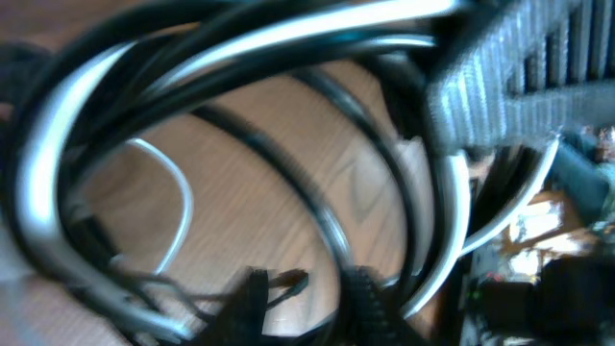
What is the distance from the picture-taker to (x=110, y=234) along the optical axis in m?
0.177

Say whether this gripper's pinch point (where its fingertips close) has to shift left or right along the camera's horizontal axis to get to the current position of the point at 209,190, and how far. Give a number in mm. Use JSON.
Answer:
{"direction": "left", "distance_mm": 70}

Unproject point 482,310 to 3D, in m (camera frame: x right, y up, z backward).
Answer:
(0.193, -0.153, -0.345)

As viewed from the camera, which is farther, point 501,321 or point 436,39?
point 501,321

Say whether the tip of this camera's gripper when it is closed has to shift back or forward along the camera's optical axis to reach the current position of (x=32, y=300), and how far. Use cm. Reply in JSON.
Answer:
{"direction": "forward", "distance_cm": 5.4}

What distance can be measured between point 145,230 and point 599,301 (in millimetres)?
365

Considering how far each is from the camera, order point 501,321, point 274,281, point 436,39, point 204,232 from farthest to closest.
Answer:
point 501,321
point 274,281
point 204,232
point 436,39

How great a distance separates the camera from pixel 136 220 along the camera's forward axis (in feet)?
0.613

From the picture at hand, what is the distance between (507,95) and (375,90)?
0.363m

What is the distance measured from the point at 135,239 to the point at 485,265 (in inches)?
16.74

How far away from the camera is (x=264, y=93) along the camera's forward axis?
277 millimetres

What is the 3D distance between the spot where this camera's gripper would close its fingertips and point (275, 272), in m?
0.153

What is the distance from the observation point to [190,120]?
0.225 meters

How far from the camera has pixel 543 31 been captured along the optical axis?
0.156ft

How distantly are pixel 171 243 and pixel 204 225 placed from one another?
0.024m

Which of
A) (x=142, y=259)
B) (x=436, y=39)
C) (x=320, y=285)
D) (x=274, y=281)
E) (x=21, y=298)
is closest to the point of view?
(x=436, y=39)

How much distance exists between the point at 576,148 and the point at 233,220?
185.8 cm

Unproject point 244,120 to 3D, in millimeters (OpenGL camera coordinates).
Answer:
(-53, 43, -256)

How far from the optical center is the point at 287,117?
288 millimetres

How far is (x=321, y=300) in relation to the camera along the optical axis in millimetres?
262

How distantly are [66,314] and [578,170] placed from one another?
6.053 feet

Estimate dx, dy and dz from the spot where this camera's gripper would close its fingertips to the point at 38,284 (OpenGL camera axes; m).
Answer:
(-0.133, -0.021, -0.057)

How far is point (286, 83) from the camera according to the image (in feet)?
0.978

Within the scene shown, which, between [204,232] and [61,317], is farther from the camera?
[204,232]

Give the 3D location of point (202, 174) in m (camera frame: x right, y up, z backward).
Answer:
(-0.076, -0.001, -0.221)

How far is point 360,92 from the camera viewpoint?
1.228ft

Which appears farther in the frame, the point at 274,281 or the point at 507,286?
the point at 507,286
